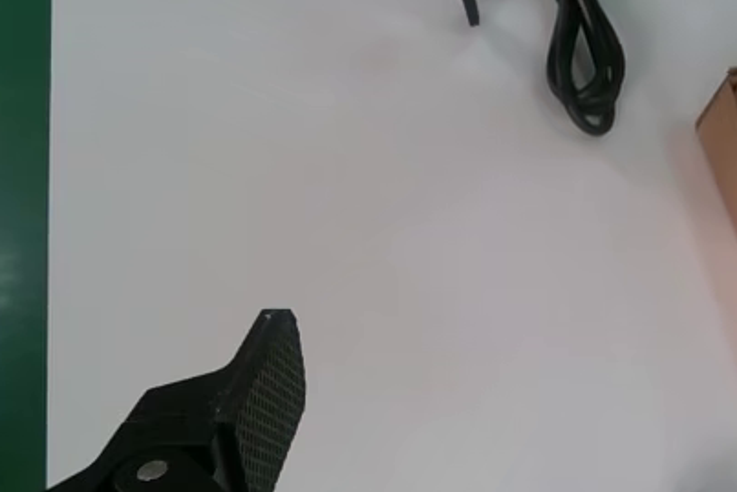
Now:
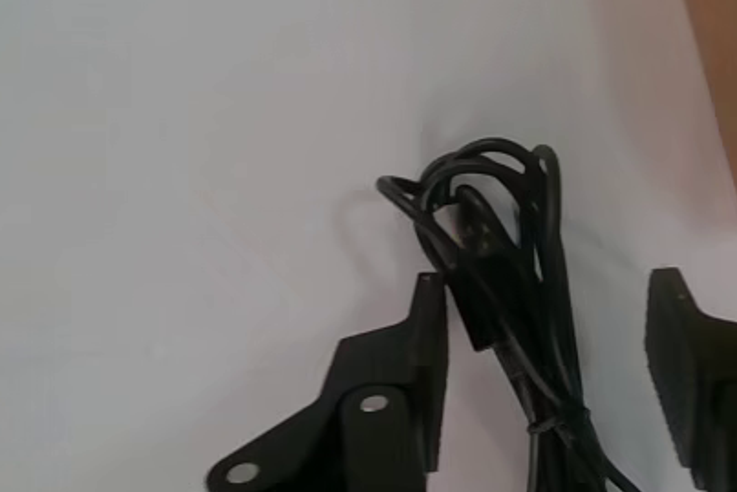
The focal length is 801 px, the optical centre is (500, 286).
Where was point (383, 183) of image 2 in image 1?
out of view
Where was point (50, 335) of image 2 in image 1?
out of view
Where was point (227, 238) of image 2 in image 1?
out of view
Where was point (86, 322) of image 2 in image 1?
out of view
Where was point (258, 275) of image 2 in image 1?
out of view
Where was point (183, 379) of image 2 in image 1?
out of view
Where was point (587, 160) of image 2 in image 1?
out of view
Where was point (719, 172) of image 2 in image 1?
out of view
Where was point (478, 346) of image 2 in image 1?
out of view
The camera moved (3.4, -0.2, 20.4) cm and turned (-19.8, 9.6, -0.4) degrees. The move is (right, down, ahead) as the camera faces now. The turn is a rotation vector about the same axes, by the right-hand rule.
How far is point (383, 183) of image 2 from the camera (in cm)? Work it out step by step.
Match in image 1: out of view, so can't triangulate
Estimated depth ≈ 17.3 cm
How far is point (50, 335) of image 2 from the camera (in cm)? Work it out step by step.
Match in image 1: out of view, so can't triangulate
Estimated depth ≈ 15.1 cm
